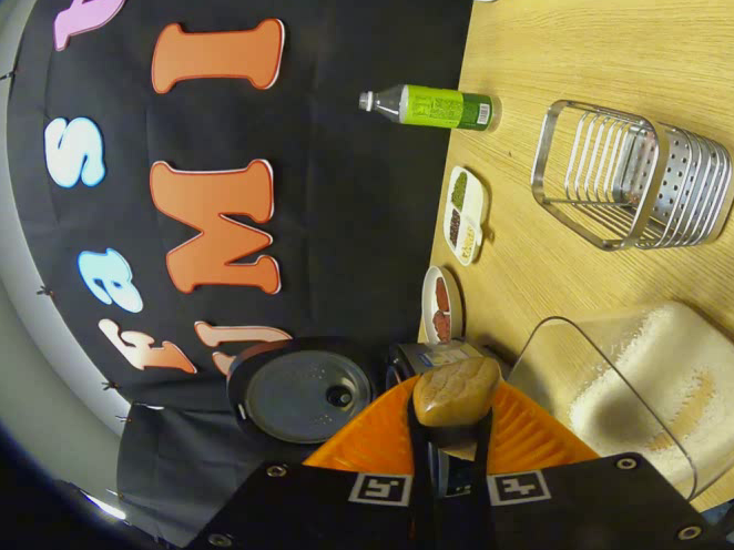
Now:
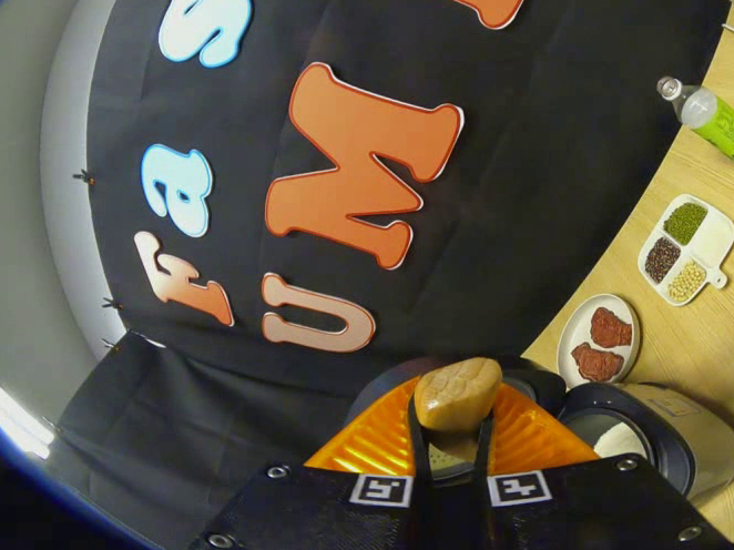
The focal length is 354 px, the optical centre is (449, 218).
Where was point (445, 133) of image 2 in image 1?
[262, 182]
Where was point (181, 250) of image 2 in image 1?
[133, 325]
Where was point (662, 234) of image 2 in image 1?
[451, 205]
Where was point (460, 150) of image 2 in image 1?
[280, 190]
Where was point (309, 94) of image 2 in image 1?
[161, 186]
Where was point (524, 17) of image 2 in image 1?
[287, 67]
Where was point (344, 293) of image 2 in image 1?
[255, 321]
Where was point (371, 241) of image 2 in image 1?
[251, 276]
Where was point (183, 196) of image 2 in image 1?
[116, 284]
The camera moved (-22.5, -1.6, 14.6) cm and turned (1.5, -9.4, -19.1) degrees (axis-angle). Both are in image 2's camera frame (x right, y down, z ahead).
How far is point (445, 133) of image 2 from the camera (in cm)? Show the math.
Match in image 1: (262, 182)
Lens distortion: too large to triangulate
Depth by eye ≈ 57.1 cm
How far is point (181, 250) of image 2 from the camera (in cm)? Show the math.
Match in image 1: (133, 325)
Lens distortion: too large to triangulate
Depth by eye ≈ 68.1 cm
